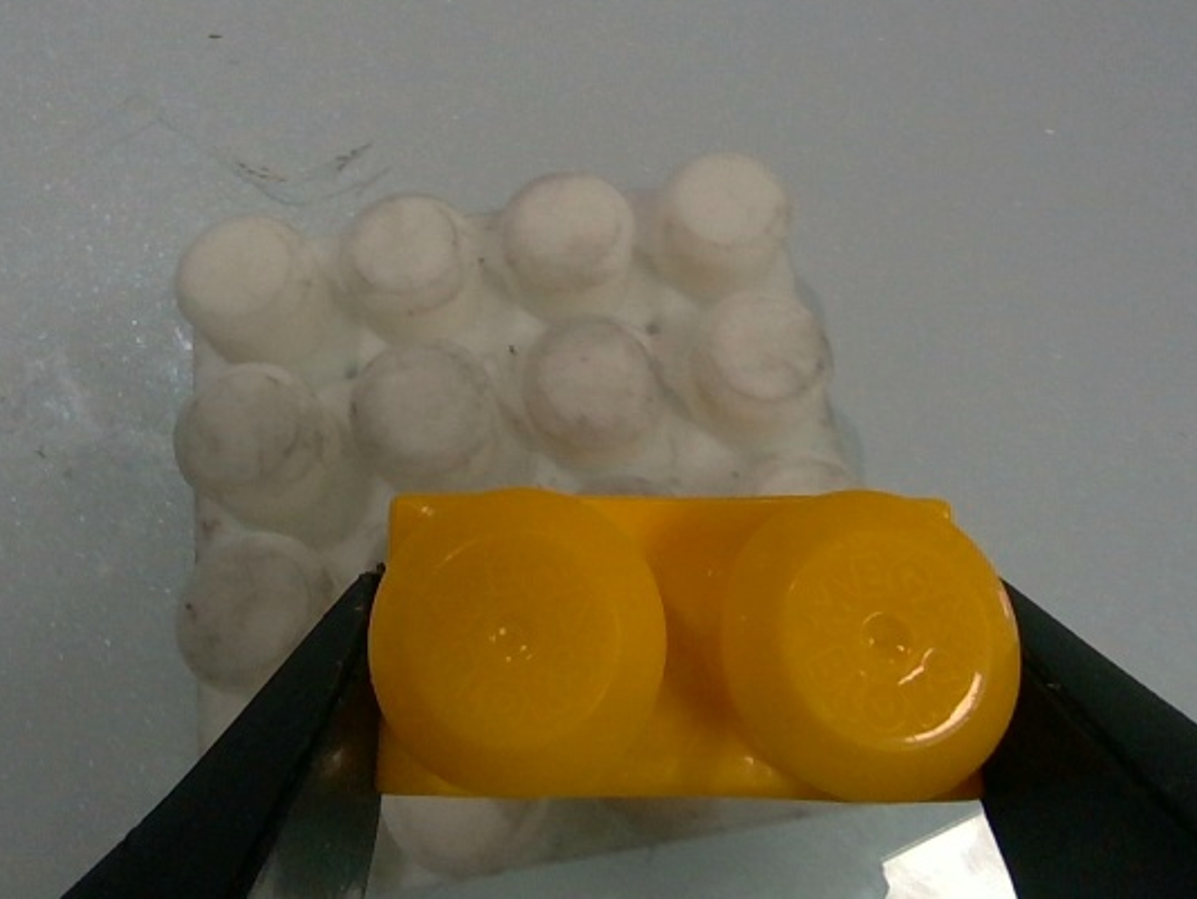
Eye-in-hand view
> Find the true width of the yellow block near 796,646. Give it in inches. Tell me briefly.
The estimated width of the yellow block near 796,646 is 1 inch.
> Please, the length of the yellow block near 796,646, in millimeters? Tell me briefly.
From one end to the other, the yellow block near 796,646 is roughly 54 millimeters.
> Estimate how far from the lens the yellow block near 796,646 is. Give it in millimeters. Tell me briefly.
Seen from the camera, the yellow block near 796,646 lies at a depth of 73 millimeters.
